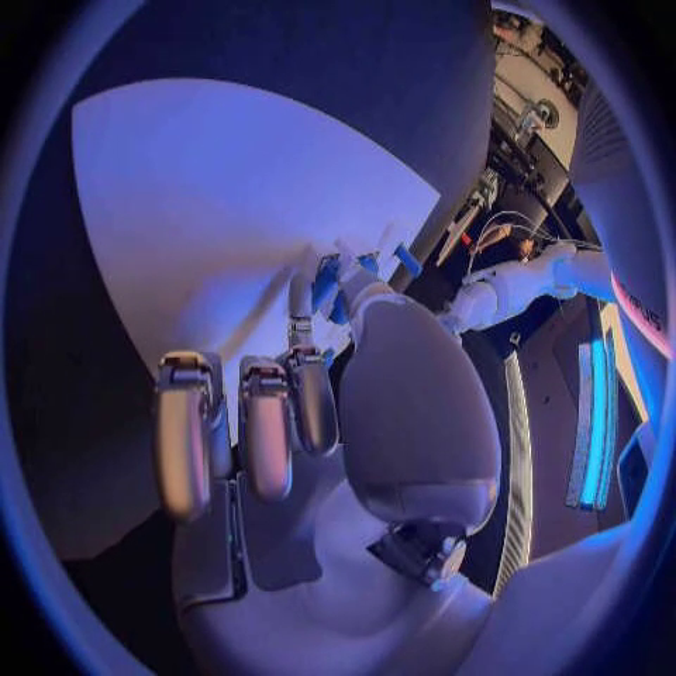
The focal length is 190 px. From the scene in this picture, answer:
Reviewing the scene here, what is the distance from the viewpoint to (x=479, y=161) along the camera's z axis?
0.314m

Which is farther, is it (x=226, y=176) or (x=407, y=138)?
(x=407, y=138)

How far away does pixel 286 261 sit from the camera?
120mm

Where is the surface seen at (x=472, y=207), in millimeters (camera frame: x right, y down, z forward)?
(1211, -907, 1236)

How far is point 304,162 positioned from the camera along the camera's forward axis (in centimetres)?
7.9

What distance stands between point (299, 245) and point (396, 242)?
18.8 centimetres

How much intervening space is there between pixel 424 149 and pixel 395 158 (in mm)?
55

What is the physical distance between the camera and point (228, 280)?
9.2cm

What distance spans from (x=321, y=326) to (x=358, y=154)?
17.8 cm

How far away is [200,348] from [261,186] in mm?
85

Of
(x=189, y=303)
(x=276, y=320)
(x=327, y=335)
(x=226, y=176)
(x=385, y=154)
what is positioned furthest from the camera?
(x=327, y=335)

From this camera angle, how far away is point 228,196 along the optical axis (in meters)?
0.064

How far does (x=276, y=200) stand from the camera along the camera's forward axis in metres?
0.083

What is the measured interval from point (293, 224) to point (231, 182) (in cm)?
4.5

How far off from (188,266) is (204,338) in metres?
0.045

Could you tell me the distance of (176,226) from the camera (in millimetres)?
53

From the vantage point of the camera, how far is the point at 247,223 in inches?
3.12

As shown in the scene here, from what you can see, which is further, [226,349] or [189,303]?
[226,349]

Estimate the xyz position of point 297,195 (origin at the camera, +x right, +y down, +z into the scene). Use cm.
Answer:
(-1.9, -6.1, 9.0)

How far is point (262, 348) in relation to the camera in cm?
16.8

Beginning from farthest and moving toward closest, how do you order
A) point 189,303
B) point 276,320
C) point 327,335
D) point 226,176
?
point 327,335 > point 276,320 > point 189,303 > point 226,176

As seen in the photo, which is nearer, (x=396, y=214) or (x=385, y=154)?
(x=385, y=154)

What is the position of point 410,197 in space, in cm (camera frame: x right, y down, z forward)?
(9.1, -13.2, 19.0)
